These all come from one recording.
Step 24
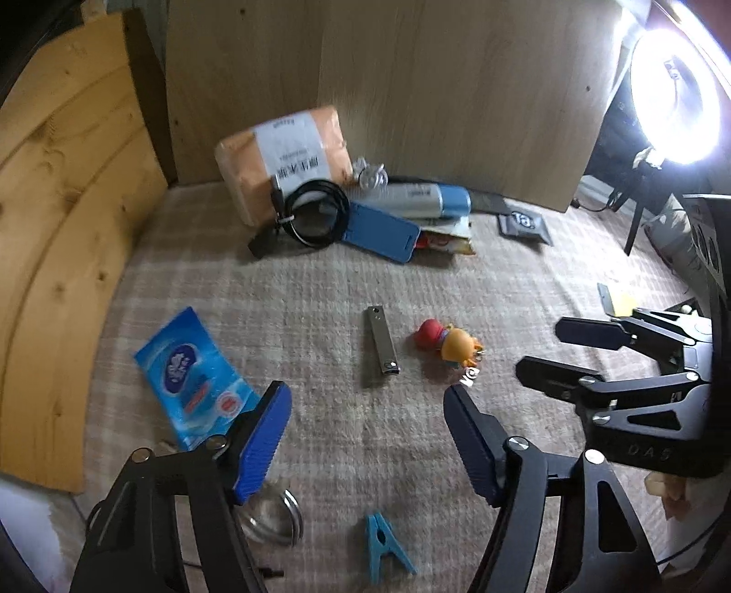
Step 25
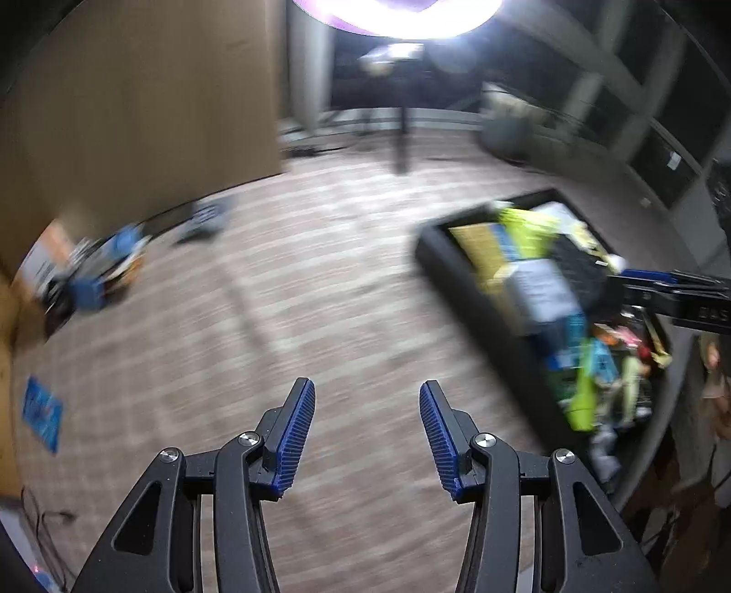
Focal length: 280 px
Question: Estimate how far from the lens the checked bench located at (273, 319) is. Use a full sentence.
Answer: In camera coordinates, the checked bench located at (273, 319) has a depth of 26.7 cm.

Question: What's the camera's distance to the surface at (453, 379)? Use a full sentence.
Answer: The estimated depth of the surface at (453, 379) from the camera is 25.5 cm.

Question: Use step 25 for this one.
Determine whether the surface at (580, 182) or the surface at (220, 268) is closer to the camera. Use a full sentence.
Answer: Of the surface at (580, 182) and the surface at (220, 268), the lower depth value goes to the surface at (220, 268).

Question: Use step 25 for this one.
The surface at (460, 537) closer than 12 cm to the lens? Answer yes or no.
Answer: No

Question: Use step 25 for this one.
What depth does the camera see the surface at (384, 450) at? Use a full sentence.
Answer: The surface at (384, 450) appears at a camera distance of 21.9 cm.

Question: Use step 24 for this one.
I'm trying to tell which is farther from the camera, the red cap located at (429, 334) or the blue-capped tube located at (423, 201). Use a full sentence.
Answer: Comparing the blue-capped tube located at (423, 201) and the red cap located at (429, 334), the more distant object is the blue-capped tube.

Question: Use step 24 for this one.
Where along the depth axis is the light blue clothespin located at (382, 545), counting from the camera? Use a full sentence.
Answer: As far as I can tell, the light blue clothespin located at (382, 545) is 13.3 cm from the camera.

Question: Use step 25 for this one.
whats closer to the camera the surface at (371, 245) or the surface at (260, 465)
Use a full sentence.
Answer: Of the surface at (260, 465) and the surface at (371, 245), the one nearer the lens is the surface at (260, 465).

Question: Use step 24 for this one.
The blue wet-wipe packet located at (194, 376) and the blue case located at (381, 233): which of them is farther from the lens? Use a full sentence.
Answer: Of the blue wet-wipe packet located at (194, 376) and the blue case located at (381, 233), the camera is farther from the blue case.

